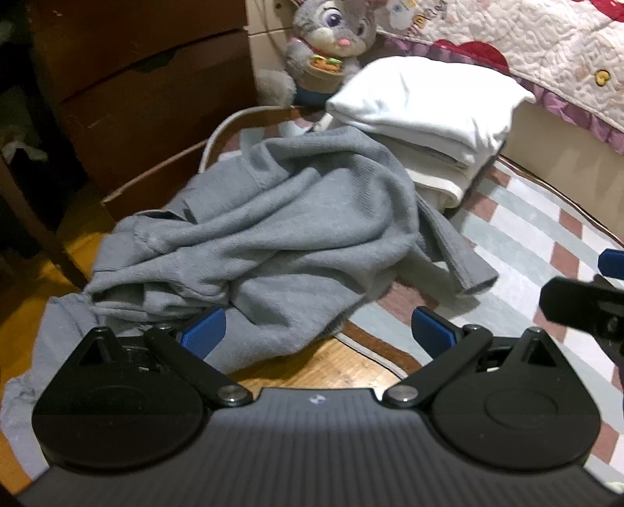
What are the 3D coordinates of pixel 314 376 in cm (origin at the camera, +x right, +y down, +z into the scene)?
(0.1, 13.3, 27.2)

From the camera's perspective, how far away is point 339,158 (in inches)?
12.26

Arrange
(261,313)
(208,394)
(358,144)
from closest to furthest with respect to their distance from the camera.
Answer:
1. (208,394)
2. (261,313)
3. (358,144)

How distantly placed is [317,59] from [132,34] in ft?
0.93

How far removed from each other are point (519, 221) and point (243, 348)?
1.622ft

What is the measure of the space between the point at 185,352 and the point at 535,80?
1.796ft

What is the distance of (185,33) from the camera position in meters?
0.30

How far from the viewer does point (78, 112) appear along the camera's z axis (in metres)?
0.25

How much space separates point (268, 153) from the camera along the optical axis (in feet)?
1.04

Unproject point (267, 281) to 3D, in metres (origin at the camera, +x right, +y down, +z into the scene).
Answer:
(-0.040, 0.032, 0.248)

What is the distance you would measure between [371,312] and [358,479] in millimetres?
291

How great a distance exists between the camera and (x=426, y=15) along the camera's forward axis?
1.175ft

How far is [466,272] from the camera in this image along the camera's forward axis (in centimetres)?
27.3

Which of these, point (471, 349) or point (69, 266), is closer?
point (471, 349)

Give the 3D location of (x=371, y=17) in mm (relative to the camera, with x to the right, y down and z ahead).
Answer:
(99, -390, 383)

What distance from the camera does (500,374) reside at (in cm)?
6.0

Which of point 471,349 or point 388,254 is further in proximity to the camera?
point 388,254

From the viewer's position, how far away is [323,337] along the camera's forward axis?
297 mm

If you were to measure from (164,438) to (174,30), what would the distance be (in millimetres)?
447

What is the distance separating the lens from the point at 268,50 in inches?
20.75

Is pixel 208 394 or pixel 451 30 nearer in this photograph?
pixel 208 394

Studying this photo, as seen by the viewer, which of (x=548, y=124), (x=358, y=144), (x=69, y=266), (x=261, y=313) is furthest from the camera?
(x=548, y=124)

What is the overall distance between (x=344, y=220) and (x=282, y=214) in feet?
0.20
